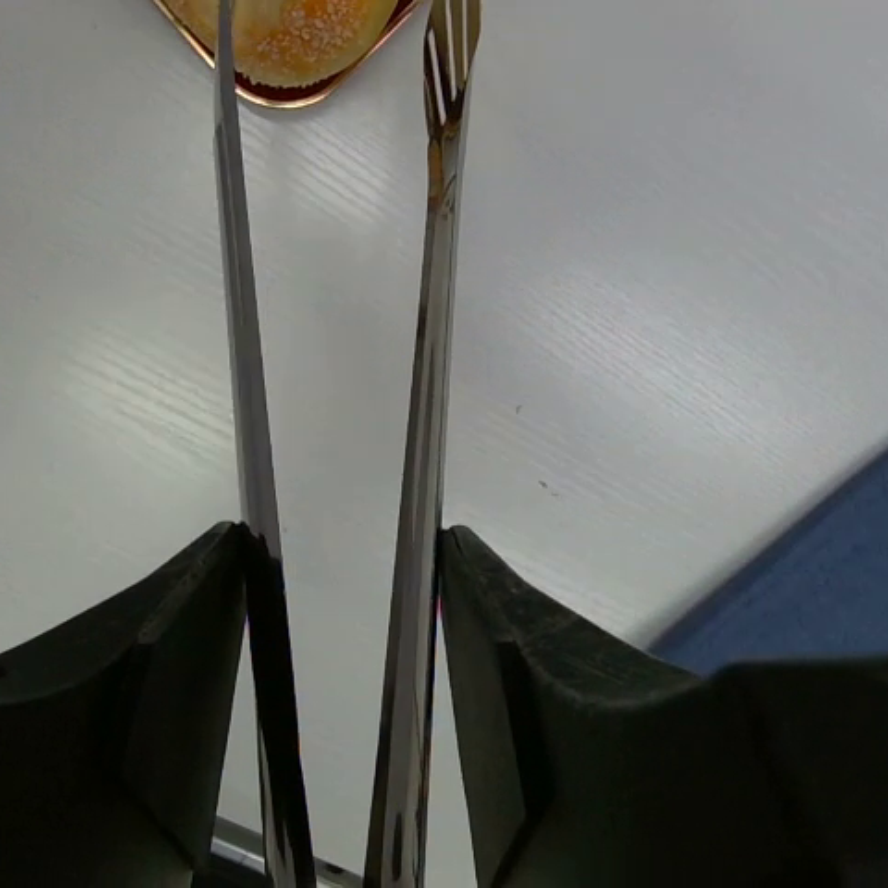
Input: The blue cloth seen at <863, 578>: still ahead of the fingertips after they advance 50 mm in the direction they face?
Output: Yes
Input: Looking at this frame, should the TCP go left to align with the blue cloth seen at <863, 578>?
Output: No
